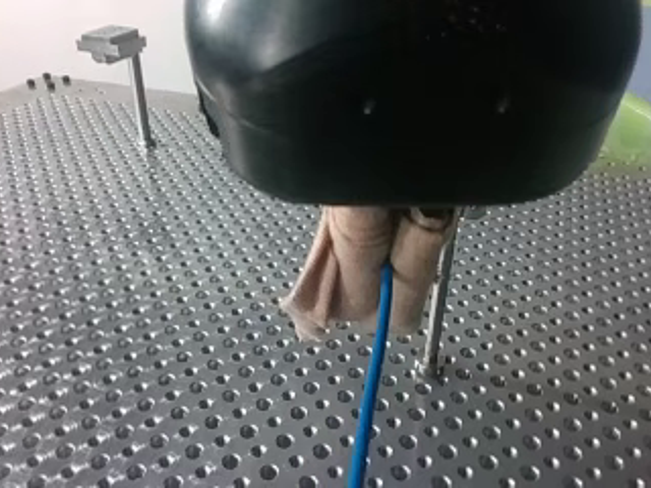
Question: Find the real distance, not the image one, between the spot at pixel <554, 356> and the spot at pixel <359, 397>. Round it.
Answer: Just about 5 inches.

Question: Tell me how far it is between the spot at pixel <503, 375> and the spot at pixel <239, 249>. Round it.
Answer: The distance is about 9 inches.

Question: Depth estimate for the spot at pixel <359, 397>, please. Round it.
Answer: That's 13 inches.

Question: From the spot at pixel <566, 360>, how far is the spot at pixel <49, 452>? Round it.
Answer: Close to 11 inches.

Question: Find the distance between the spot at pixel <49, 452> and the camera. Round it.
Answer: 12 inches or so.

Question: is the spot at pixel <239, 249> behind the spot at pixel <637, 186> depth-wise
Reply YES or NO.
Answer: NO.

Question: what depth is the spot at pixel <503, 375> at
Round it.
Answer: About 14 inches from the camera.

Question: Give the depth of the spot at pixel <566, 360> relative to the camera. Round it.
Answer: Around 14 inches.

